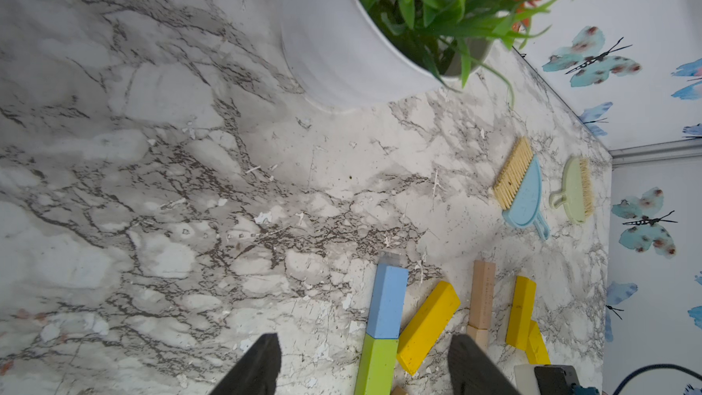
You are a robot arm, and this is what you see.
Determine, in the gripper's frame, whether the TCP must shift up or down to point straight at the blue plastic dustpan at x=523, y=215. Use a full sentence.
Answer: To aim directly at the blue plastic dustpan at x=523, y=215, the end effector must shift, in its own frame, down.
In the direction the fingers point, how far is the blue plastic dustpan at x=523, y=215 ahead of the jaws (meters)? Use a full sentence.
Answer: Measured along the approach axis, the fingertips are short of the blue plastic dustpan at x=523, y=215 by 0.285 m.
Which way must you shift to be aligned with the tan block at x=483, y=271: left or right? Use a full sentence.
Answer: From the hand's current position, the tan block at x=483, y=271 is to the right.
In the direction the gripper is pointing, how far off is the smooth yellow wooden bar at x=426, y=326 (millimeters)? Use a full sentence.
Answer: Counting only the direction the gripper points, the smooth yellow wooden bar at x=426, y=326 is ahead of the jaw tips by 121 mm.
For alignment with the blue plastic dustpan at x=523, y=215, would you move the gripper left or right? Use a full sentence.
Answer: With respect to the fingers, the blue plastic dustpan at x=523, y=215 is located on the right.
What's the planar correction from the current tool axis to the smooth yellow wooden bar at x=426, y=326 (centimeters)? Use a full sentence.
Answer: In the gripper's frame, pointing the fingers straight at the smooth yellow wooden bar at x=426, y=326 calls for a shift of 6.4 cm to the right and 14.6 cm down.
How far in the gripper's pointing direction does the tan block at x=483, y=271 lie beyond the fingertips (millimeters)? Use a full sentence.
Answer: The fingertips would come level with the tan block at x=483, y=271 after a forward move of 193 mm.
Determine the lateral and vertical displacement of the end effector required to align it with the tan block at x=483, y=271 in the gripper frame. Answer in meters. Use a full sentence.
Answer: To center the tan block at x=483, y=271 on the tool axis, the gripper moves 0.151 m to the right and 0.141 m down.
